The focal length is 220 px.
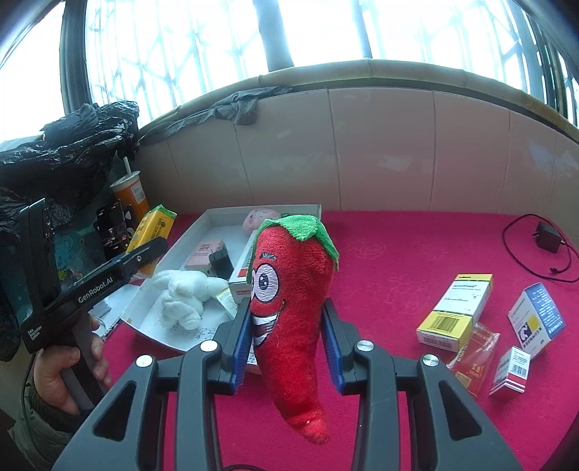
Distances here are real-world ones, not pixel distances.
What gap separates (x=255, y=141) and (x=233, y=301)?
32.3 centimetres

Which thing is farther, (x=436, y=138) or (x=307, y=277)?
(x=436, y=138)

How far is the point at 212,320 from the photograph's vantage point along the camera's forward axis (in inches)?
11.06

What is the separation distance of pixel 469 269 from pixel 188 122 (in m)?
0.61

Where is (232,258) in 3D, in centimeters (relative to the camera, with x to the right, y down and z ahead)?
(-9.4, 2.2, 38.4)

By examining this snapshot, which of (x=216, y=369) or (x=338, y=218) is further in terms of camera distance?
(x=338, y=218)

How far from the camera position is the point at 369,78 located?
1.031 ft

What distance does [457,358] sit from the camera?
150mm

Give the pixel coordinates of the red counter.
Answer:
(398, 261)

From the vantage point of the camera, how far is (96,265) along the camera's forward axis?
0.39 meters

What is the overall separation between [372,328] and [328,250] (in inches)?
7.04

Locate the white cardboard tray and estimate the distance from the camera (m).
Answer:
(203,225), 0.459 m

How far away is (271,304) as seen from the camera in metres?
0.10

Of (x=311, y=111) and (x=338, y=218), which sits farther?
(x=338, y=218)

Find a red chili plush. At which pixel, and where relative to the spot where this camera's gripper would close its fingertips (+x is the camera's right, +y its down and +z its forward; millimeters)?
[290,301], offset (1, -13, -34)

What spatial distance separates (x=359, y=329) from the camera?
0.24m

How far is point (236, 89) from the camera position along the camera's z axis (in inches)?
14.77

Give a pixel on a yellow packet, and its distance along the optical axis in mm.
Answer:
(154,226), 204 mm

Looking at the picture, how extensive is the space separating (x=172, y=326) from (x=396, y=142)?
1.591 ft

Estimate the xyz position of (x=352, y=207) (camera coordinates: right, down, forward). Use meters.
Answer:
(0.140, -0.082, 0.451)

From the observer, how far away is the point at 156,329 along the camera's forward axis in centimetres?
27.7
